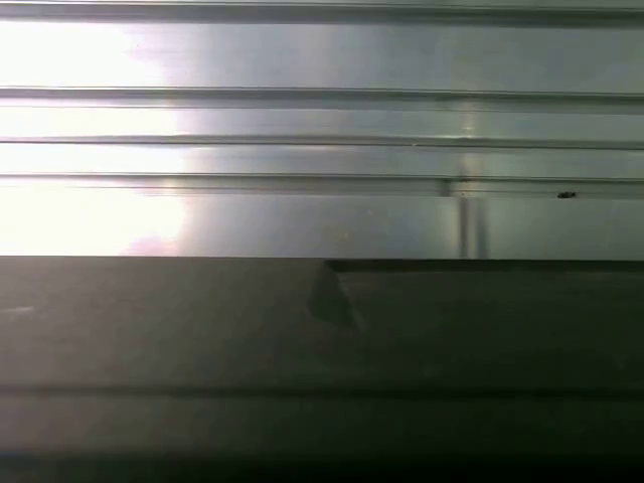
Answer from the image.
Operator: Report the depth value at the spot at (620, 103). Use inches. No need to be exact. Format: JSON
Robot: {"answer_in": 7}
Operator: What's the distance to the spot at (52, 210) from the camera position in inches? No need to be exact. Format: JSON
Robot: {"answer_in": 8}
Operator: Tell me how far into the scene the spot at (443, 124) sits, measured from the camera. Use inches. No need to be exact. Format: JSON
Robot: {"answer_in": 7}
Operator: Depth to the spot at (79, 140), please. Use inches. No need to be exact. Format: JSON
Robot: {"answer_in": 7}
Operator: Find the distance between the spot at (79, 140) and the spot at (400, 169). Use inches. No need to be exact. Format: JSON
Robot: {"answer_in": 6}
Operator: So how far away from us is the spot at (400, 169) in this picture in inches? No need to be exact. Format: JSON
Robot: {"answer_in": 8}
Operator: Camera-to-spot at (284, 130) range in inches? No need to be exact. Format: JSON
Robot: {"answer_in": 7}
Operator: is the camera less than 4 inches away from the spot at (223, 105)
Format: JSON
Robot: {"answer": false}
